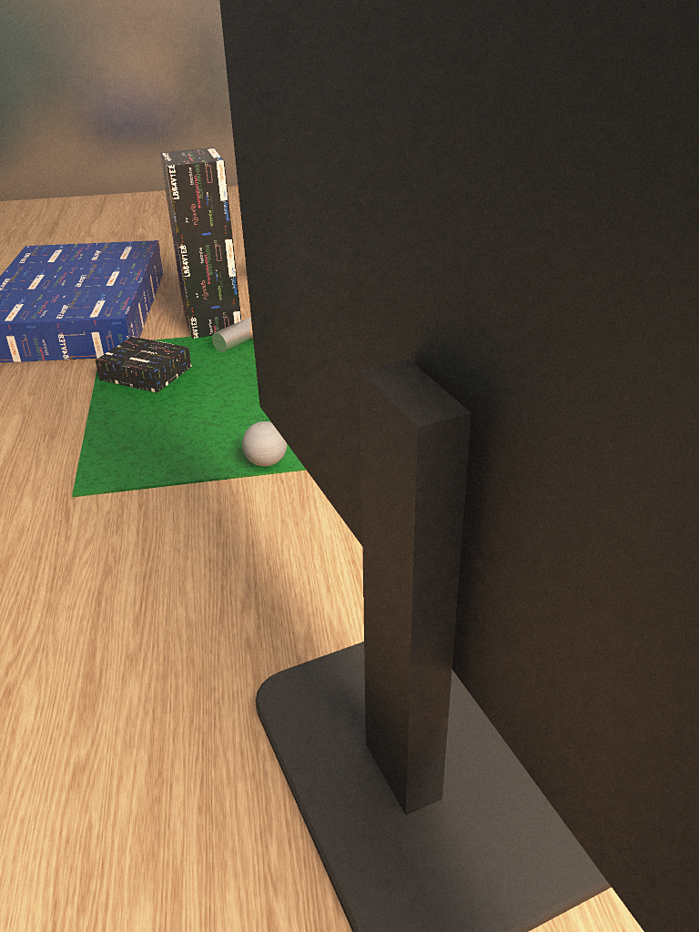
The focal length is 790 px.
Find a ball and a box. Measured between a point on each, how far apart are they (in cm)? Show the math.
Ball: at (263, 444), depth ≈ 76.0 cm
Box: at (76, 298), depth ≈ 102.4 cm
Difference across the image ≈ 33.5 cm
Depth difference = 102.4 − 76.0 = 26.4 cm
Straight-line distance = √(difference across the image² + depth difference²) = √(33.5² + 26.4²) = 42.7 cm
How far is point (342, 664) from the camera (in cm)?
56.5
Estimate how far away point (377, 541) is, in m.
0.394
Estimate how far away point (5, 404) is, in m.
0.911
